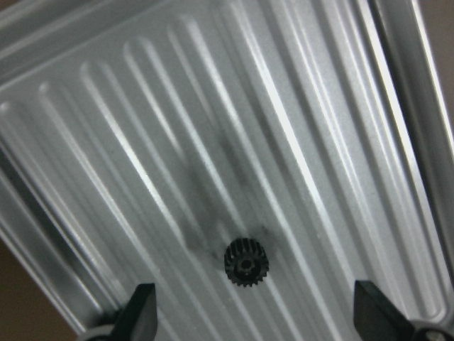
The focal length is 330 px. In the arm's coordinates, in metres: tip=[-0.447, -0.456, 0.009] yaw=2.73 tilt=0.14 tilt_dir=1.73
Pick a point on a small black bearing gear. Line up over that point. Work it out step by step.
Small black bearing gear: at (245, 263)
Going straight down, the gripper lands at: (251, 285)
Offset right in the image ≈ -0.003 m
Offset up in the image ≈ 0.010 m
Image right, in the arm's axes = (cos(yaw), sin(yaw)) = (cos(2.73), sin(2.73)) = (-0.916, 0.400)
Image up, in the arm's axes = (-sin(yaw), cos(yaw)) = (-0.400, -0.916)
Move = offset right × image right + offset up × image up = -0.003 × (-0.916, 0.400) + 0.010 × (-0.400, -0.916) = (-0.001, -0.010) m
Target = tip + move = (-0.447, -0.456) + (-0.001, -0.010) = (-0.448, -0.466) m
Distance to move = √((-0.001)² + (-0.010)²) = 0.010 m
Lined up to begin with (within 0.02 m)? 0.010 < 0.02, so yes
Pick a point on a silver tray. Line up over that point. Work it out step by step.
Silver tray: at (297, 106)
Going straight down, the gripper lands at: (251, 285)
Offset right in the image ≈ 0.023 m
Offset up in the image ≈ 0.087 m
Image right, in the arm's axes = (cos(yaw), sin(yaw)) = (cos(2.73), sin(2.73)) = (-0.916, 0.400)
Image up, in the arm's axes = (-sin(yaw), cos(yaw)) = (-0.400, -0.916)
Move = offset right × image right + offset up × image up = 0.023 × (-0.916, 0.400) + 0.087 × (-0.400, -0.916) = (-0.056, -0.070) m
Target = tip + move = (-0.447, -0.456) + (-0.056, -0.070) = (-0.503, -0.526) m
Distance to move = √((-0.056)² + (-0.070)²) = 0.090 m
Lined up to begin with (within 0.02 m)? 0.090 ≥ 0.02, so no
